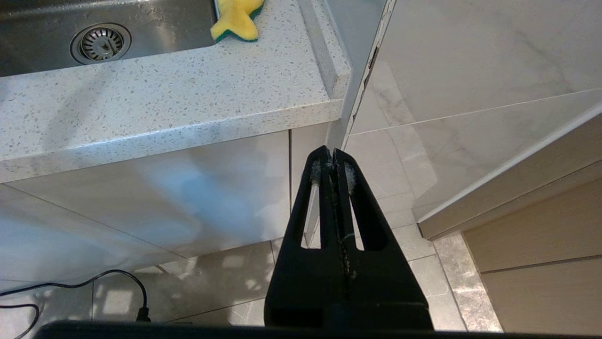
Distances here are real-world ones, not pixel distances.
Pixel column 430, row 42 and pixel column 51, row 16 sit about 77.3 cm from each other.
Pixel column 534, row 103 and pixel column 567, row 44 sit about 12.7 cm from each other.
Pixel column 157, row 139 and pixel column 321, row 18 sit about 20.7 cm from each other.
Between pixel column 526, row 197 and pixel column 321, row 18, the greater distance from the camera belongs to pixel column 526, row 197.
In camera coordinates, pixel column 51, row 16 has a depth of 63.0 cm.
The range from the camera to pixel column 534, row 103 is 39.8 cm.
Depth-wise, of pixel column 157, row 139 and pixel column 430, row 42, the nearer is pixel column 430, row 42.
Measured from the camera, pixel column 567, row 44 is 28.8 cm away.
